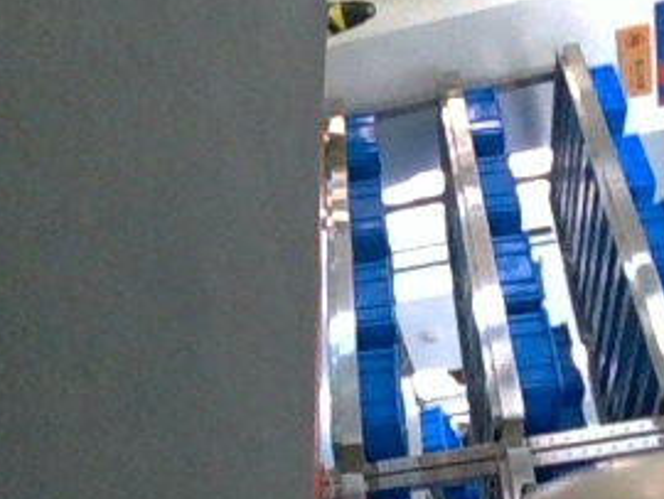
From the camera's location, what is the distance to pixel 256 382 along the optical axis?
684mm

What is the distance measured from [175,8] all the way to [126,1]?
100mm

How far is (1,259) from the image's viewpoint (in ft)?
1.212

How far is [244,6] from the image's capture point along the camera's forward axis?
89.1 centimetres

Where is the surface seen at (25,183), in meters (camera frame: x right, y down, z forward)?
(-0.124, -0.027, 0.404)

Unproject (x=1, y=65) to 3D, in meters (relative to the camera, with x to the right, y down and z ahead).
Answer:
(-0.134, -0.075, 0.404)

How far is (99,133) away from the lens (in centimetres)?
49.8

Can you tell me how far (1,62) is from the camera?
1.327 feet

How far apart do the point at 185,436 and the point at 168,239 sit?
11.5 cm

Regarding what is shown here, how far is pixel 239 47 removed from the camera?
0.836m

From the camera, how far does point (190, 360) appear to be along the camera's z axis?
560 millimetres

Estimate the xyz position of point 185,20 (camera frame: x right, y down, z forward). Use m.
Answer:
(-0.102, -0.160, 0.703)

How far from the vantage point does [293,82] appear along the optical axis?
3.422 ft

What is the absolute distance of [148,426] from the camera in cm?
47.8

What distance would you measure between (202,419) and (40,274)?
7.51 inches

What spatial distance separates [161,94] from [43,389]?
27.6cm

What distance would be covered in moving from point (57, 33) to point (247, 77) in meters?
0.382
